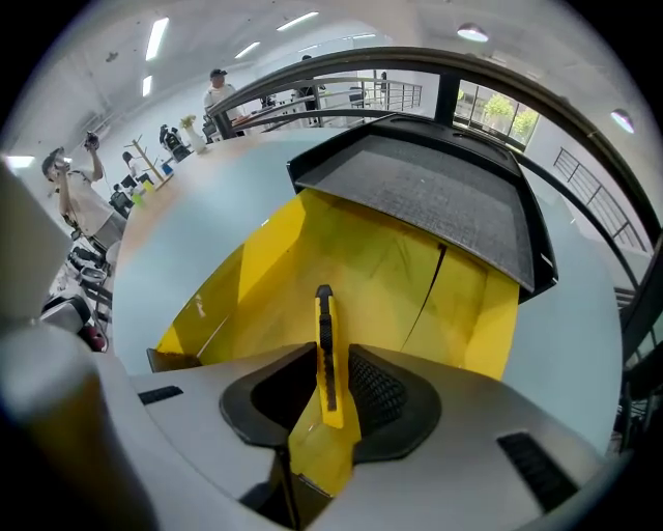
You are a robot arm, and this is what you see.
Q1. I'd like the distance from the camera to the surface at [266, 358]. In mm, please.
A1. The camera is 77 millimeters from the surface at [266, 358].

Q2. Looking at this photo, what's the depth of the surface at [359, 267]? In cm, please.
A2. Depth: 13.8 centimeters.

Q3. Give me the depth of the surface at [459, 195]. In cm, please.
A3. Somewhere near 9.7 centimeters.

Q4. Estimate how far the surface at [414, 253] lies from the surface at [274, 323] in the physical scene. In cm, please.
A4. Looks like 14.0 centimeters.

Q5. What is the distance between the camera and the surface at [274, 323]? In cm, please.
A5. The camera is 12.5 centimeters from the surface at [274, 323].

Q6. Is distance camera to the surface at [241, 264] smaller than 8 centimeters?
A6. No.

